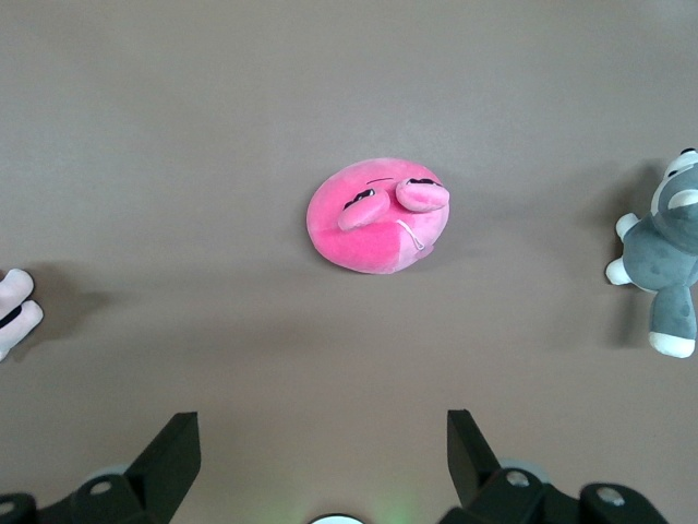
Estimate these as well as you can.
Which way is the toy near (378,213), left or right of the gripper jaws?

right

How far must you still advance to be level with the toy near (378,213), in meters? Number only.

0.346

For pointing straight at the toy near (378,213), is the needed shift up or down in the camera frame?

up

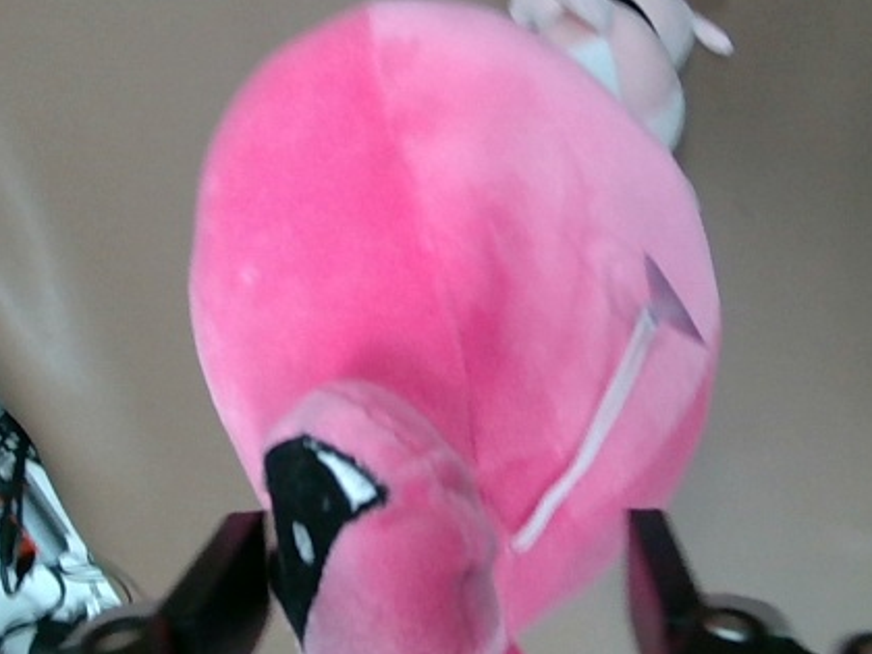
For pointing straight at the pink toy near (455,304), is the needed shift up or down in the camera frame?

up

